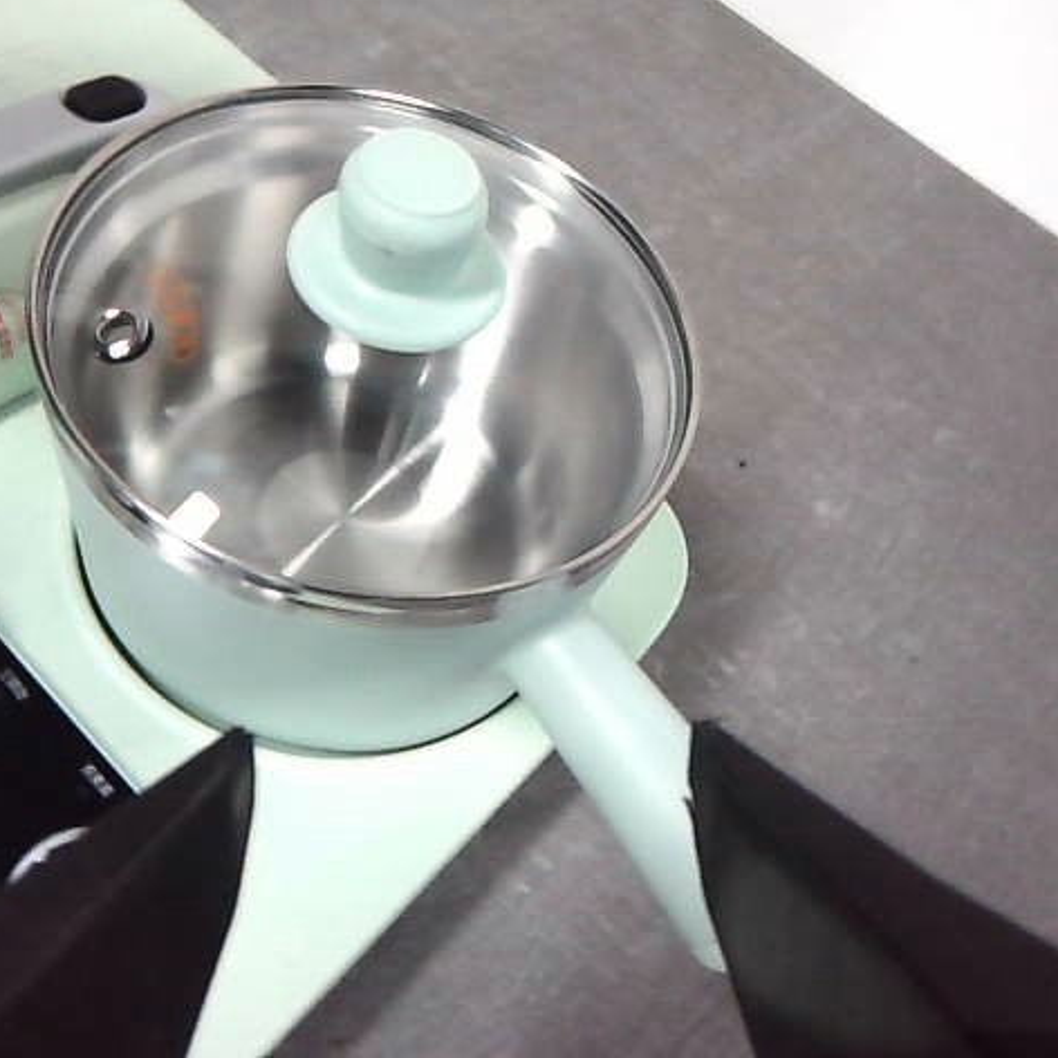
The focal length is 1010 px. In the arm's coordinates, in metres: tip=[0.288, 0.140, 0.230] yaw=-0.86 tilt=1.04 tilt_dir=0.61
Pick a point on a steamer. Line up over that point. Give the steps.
Steamer: at (339, 635)
Spot straight below the gripper: below the picture
Error right in the picture ≈ -0.016 m
Error up in the picture ≈ 0.057 m
Picture right, in the arm's axes = (cos(yaw), sin(yaw)) = (cos(-0.86), sin(-0.86)) = (0.652, -0.758)
Picture up, in the arm's axes = (-sin(yaw), cos(yaw)) = (0.758, 0.652)
Move = error right × picture right + error up × picture up = -0.016 × (0.652, -0.758) + 0.057 × (0.758, 0.652) = (0.033, 0.049) m
New position = tip + move = (0.288, 0.140) + (0.033, 0.049) = (0.321, 0.189) m
Length of the move = √(0.033² + 0.049²) = 0.059 m
Already lined up (within 0.02 m)? 0.059 ≥ 0.02, so no
